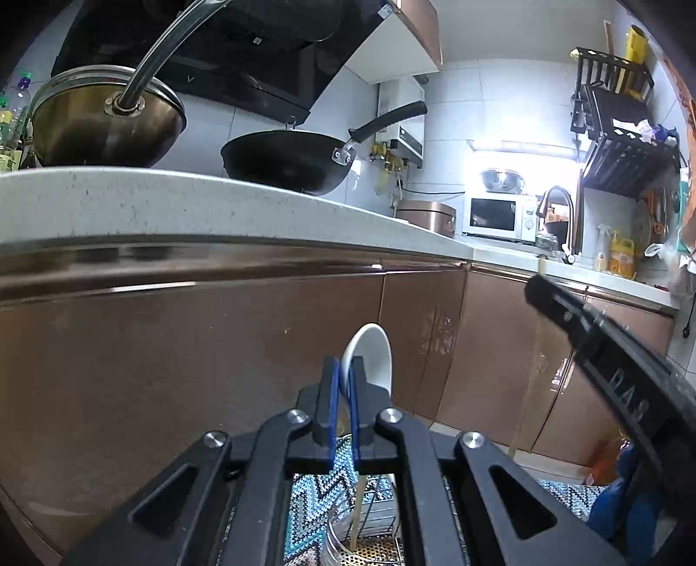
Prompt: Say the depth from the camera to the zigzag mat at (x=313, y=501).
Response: 25 cm

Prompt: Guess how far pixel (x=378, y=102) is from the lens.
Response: 117 cm

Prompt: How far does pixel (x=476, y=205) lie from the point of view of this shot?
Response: 129 cm

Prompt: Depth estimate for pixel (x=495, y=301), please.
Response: 82 cm

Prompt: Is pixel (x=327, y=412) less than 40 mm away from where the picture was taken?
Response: nope

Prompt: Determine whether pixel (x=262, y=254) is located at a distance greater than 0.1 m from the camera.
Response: yep

